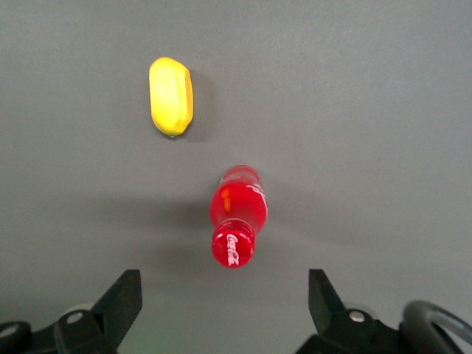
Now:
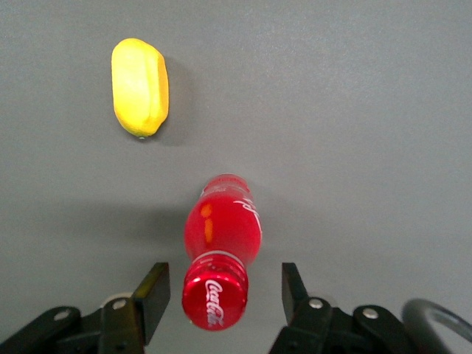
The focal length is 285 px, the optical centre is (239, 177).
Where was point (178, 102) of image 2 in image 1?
[200, 106]
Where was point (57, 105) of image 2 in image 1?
[104, 110]
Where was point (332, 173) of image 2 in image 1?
[330, 164]
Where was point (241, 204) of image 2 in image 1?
[251, 188]
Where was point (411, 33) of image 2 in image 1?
[398, 43]
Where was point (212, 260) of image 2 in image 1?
[230, 223]
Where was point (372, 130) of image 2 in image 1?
[364, 126]
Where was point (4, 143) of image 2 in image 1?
[64, 142]
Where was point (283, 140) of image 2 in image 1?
[288, 136]
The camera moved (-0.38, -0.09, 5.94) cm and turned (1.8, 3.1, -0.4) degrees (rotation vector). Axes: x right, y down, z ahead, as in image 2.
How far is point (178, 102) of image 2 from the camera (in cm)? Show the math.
In image 1: (200, 106)
Lens distortion: small
Without the rotation = (200, 106) rotated by (-1.8, -3.1, 0.4) degrees = (185, 115)
Disparity in y = 115 − 102 = 13 px
Pixels from centre = 115 − 177 = -62 px
Depth = (focal length × move down − pixels from centre × move ahead) ÷ disparity = (285 × (-0.09) − (-62) × 5.94) ÷ 13 = (-25.65 − (-368.28)) ÷ 13 = 342.63 ÷ 13 = 26.4 cm
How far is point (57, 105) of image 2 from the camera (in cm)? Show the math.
In image 1: (104, 110)
Lens distortion: small
Without the rotation = (104, 110) rotated by (-1.8, -3.1, 0.4) degrees = (86, 117)
Disparity in x = 86 − 57 = 29 px
Pixels from centre = 86 − 239 = -153 px
Depth = (focal length × move right − pixels from centre × move ahead) ÷ disparity = (285 × (-0.38) − (-153) × 5.94) ÷ 29 = (-108.3 − (-908.82)) ÷ 29 = 800.52 ÷ 29 = 27.6 cm
